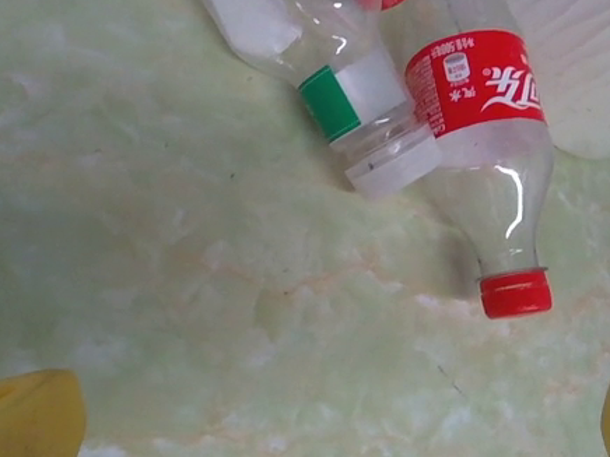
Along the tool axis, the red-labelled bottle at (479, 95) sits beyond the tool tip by 16.6 centimetres.
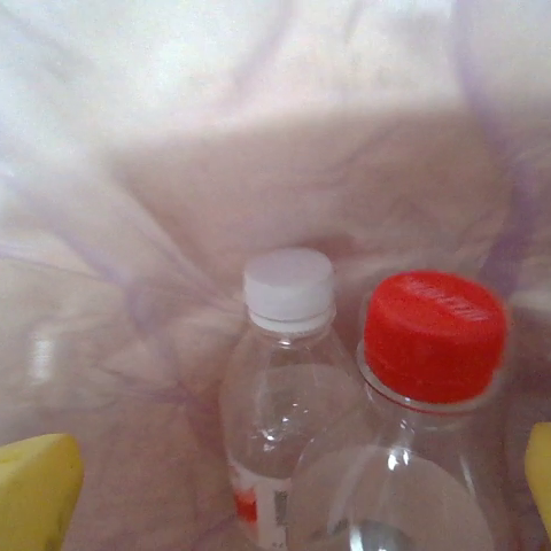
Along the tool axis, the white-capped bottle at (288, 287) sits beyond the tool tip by 6.1 centimetres.
